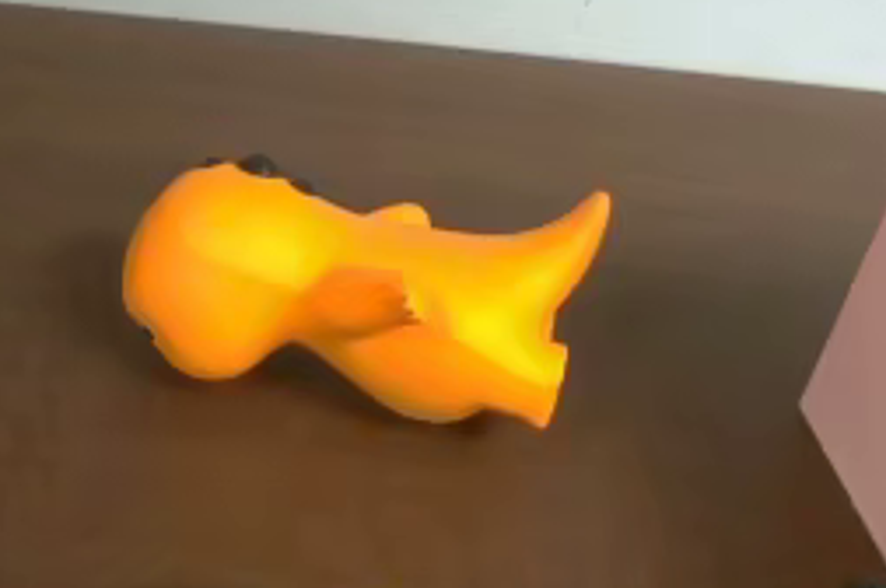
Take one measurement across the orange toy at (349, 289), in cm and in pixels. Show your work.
Actual span ≈ 12.8 cm
Edge pixels: (128, 267), (553, 311)
Apparent span = √((553 - 128)² + (311 - 267)²) = 427 px
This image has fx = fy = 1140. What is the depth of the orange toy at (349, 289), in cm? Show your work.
Depth = focal length · actual span / apparent span = 1140 · 12.8 / 427 = 34.2 cm
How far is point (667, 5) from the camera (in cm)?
60.5
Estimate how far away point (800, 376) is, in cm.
40.4
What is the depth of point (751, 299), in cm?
44.2
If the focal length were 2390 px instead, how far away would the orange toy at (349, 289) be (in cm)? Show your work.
Depth = focal length · actual span / apparent span = 2390 · 12.8 / 427 = 71.6 cm
